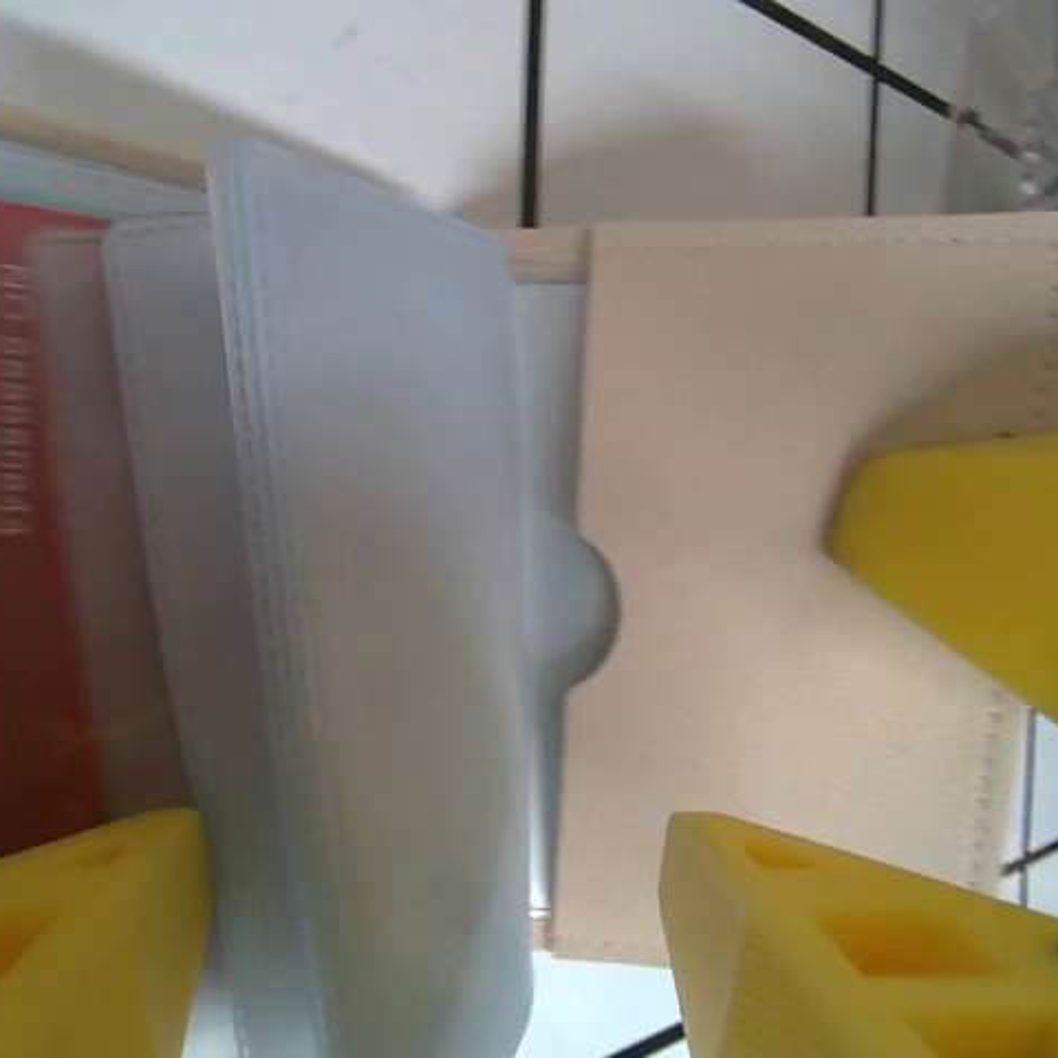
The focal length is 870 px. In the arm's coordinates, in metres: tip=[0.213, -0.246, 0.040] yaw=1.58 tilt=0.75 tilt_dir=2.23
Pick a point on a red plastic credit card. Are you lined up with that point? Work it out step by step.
Red plastic credit card: at (31, 552)
Spot straight below the gripper: (427, 847)
Gap right in the image ≈ -0.036 m
Gap up in the image ≈ 0.033 m
Image right, in the arm's axes = (cos(yaw), sin(yaw)) = (cos(1.58), sin(1.58)) = (-0.009, 1.000)
Image up, in the arm's axes = (-sin(yaw), cos(yaw)) = (-1.000, -0.009)
Move = gap right × image right + gap up × image up = -0.036 × (-0.009, 1.000) + 0.033 × (-1.000, -0.009) = (-0.033, -0.036) m
Target = tip + move = (0.213, -0.246) + (-0.033, -0.036) = (0.180, -0.282) m
Length of the move = √((-0.033)² + (-0.036)²) = 0.049 m
Lined up (within 0.02 m)? 0.049 ≥ 0.02, so no
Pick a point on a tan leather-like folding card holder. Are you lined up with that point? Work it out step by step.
Tan leather-like folding card holder: at (759, 576)
Spot straight below the gripper: (427, 847)
Gap right in the image ≈ 0.052 m
Gap up in the image ≈ 0.028 m
Image right, in the arm's axes = (cos(yaw), sin(yaw)) = (cos(1.58), sin(1.58)) = (-0.009, 1.000)
Image up, in the arm's axes = (-sin(yaw), cos(yaw)) = (-1.000, -0.009)
Move = gap right × image right + gap up × image up = 0.052 × (-0.009, 1.000) + 0.028 × (-1.000, -0.009) = (-0.028, 0.052) m
Target = tip + move = (0.213, -0.246) + (-0.028, 0.052) = (0.185, -0.194) m
Length of the move = √((-0.028)² + 0.052²) = 0.059 m
Lined up (within 0.02 m)? 0.059 ≥ 0.02, so no
